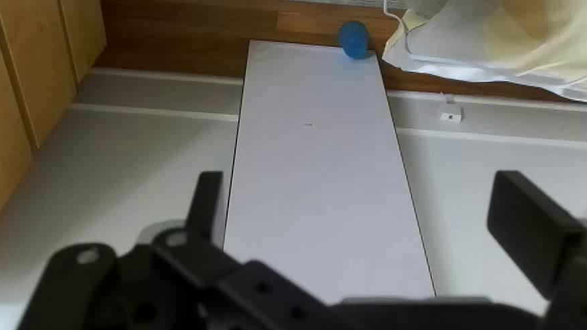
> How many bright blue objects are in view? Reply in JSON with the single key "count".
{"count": 1}
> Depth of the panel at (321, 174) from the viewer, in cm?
approx. 96.1 centimetres
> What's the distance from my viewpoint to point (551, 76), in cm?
approx. 62.1 centimetres
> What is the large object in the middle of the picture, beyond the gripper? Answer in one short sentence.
It is a flat white rectangular board.
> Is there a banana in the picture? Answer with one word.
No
